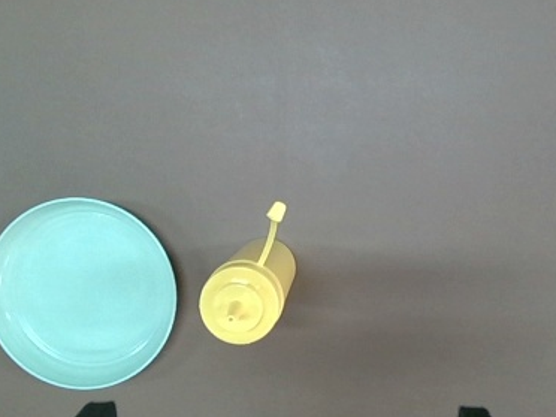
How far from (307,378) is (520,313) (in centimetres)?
23.5

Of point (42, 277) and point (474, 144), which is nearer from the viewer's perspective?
point (474, 144)

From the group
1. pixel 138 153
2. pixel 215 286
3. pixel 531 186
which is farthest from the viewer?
pixel 138 153

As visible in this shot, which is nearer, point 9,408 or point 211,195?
point 211,195

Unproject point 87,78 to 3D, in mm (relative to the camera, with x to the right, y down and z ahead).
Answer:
(-194, -133, 612)

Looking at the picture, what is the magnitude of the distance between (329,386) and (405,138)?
0.273 meters

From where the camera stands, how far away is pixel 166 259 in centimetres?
59.6

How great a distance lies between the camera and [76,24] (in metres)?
0.609

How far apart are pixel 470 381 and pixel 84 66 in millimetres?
518

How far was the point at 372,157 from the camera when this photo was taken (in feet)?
1.924

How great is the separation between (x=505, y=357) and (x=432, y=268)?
0.406 ft

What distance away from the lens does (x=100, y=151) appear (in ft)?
2.024

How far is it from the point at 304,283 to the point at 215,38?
267 mm

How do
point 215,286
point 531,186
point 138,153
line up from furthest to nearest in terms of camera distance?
point 138,153, point 531,186, point 215,286

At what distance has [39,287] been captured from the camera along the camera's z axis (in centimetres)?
62.6

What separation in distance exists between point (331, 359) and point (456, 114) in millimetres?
286

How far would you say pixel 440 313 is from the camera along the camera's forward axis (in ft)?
1.940

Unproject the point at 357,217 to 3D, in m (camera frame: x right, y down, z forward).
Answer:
(0.083, 0.009, 0.593)

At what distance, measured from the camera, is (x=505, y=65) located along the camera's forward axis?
56.5cm

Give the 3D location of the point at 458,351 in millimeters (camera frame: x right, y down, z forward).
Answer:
(190, 151, 592)

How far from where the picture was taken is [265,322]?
443 mm

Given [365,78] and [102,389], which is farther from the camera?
[102,389]

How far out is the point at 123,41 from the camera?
60.5 centimetres
